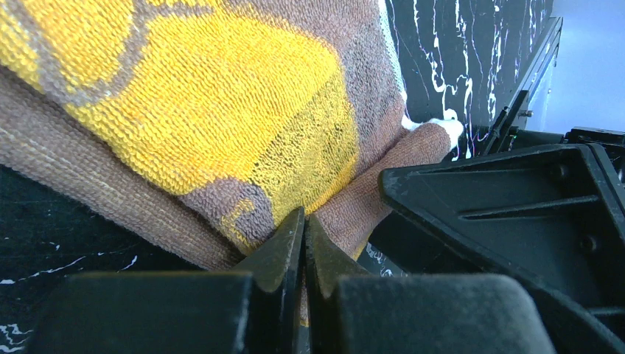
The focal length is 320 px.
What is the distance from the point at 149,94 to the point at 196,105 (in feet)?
0.042

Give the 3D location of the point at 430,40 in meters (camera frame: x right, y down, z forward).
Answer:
(0.086, -0.096, 0.219)

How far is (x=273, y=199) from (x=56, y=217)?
0.065m

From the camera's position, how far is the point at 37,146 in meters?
0.071

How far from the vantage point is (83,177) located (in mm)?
78

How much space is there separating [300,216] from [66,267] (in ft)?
0.256

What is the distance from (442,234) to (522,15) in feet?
1.269

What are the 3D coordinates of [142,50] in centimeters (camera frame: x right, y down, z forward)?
(-4.0, -3.1, 7.7)

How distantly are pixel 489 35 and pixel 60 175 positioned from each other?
0.359 m

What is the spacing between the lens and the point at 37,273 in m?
0.085

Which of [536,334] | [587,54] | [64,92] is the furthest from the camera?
[587,54]

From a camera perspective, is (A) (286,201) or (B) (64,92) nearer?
(B) (64,92)

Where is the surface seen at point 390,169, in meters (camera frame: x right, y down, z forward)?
(0.037, -0.004, 0.141)

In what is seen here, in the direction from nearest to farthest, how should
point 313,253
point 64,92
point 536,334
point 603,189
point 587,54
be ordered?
point 536,334 → point 64,92 → point 313,253 → point 603,189 → point 587,54

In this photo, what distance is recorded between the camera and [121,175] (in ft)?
0.275

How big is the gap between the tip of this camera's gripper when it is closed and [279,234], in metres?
0.038

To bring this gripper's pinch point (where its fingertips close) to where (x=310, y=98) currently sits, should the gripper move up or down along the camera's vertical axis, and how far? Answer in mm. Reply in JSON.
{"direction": "up", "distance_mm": 50}

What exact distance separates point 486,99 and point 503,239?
0.268 m

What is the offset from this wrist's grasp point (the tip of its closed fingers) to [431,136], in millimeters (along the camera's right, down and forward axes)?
(68, -41, 18)

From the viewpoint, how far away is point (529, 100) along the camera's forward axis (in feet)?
1.648

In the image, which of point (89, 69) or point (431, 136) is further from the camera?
point (431, 136)

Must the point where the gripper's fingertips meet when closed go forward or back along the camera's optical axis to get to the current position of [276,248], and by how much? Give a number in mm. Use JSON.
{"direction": "back", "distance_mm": 51}

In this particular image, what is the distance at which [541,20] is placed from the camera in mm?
449

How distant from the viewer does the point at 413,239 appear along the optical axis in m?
0.186

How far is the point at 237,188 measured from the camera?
0.342 ft

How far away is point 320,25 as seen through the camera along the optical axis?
120 mm

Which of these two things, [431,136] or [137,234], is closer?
[137,234]
